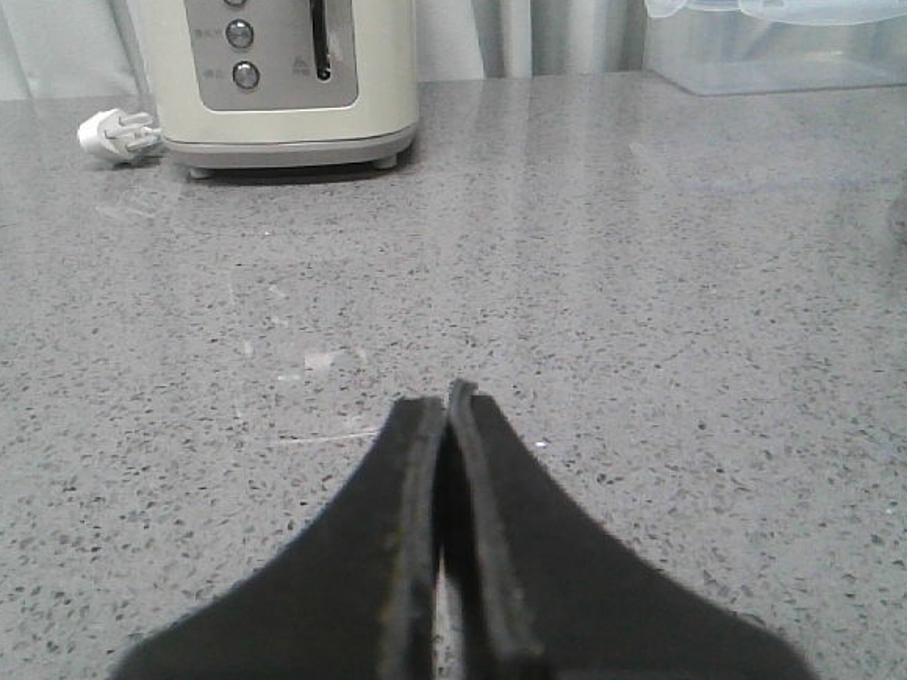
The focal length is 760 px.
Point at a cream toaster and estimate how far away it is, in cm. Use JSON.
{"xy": [276, 32], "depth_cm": 39.4}
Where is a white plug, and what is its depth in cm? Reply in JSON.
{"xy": [119, 136], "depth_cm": 46.3}
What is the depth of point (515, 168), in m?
0.46
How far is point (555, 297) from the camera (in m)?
0.31
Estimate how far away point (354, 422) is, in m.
0.24
